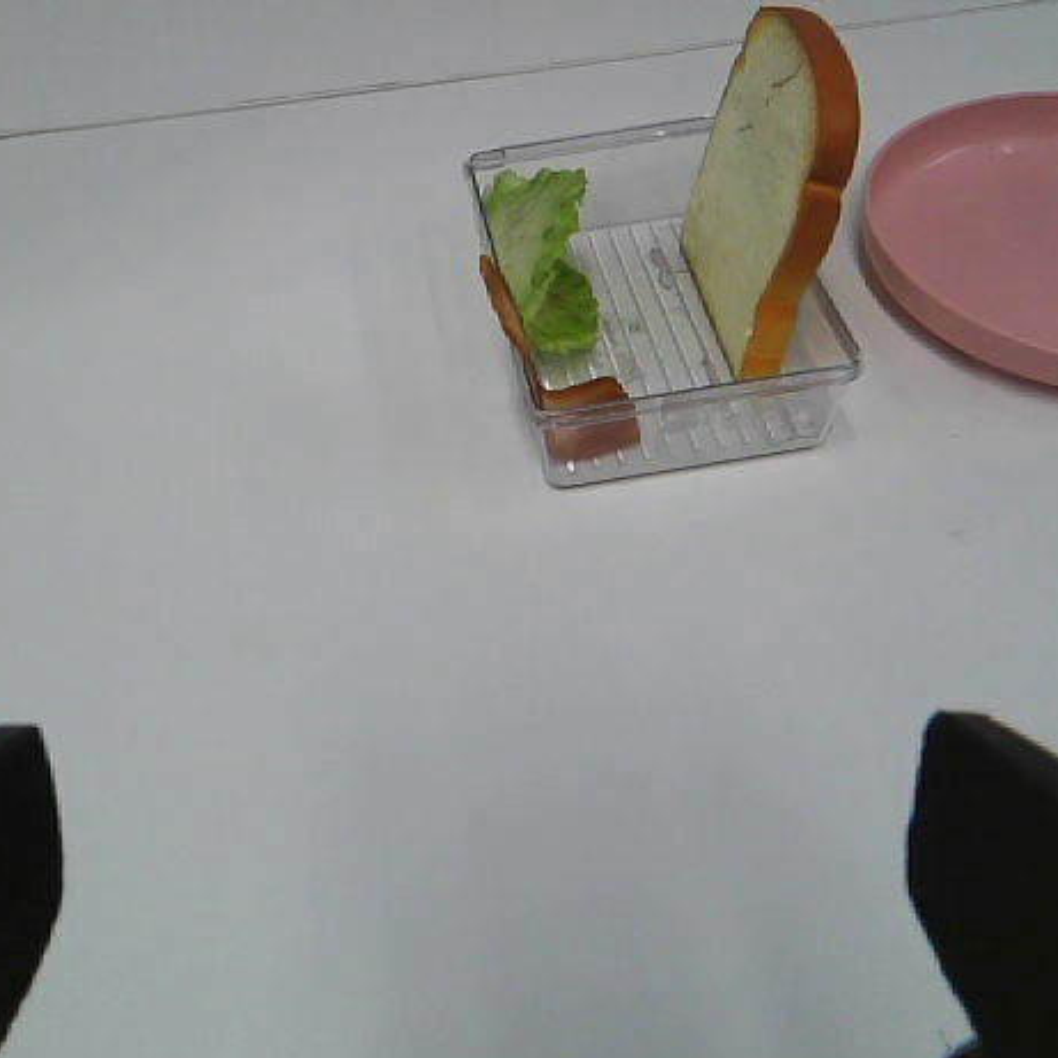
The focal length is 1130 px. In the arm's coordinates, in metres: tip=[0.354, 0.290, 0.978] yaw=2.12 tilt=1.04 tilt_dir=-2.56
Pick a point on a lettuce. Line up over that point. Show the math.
Lettuce: at (529, 212)
Where the gripper would land: below the image
Gap right in the image: about 0.014 m
Gap up in the image: about 0.376 m
Image right, in the arm's axes = (cos(yaw), sin(yaw)) = (cos(2.12), sin(2.12)) = (-0.522, 0.853)
Image up, in the arm's axes = (-sin(yaw), cos(yaw)) = (-0.853, -0.522)
Move = gap right * image right + gap up * image up = 0.014 * (-0.522, 0.853) + 0.376 * (-0.853, -0.522) = (-0.328, -0.184) m
Target = tip + move = (0.354, 0.290) + (-0.328, -0.184) = (0.026, 0.106) m
Length of the move = sqrt((-0.328)^2 + (-0.184)^2) = 0.376 m
Already lined up (within 0.02 m)? 0.376 >= 0.02, so no
